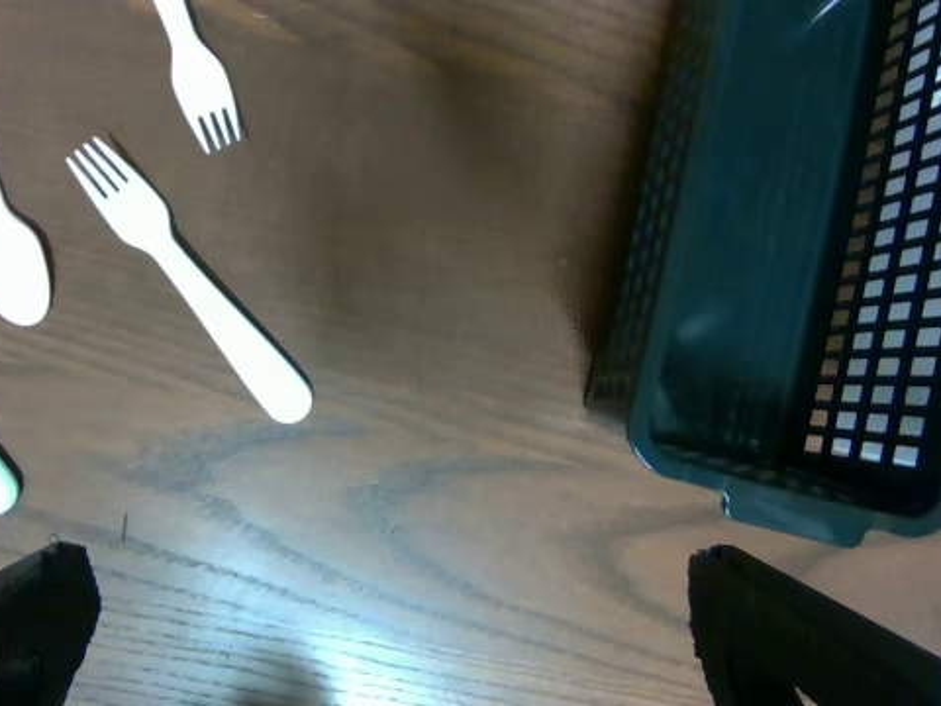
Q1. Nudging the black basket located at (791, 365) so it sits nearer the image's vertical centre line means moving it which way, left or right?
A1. left

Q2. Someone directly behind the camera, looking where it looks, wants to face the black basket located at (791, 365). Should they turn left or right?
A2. right

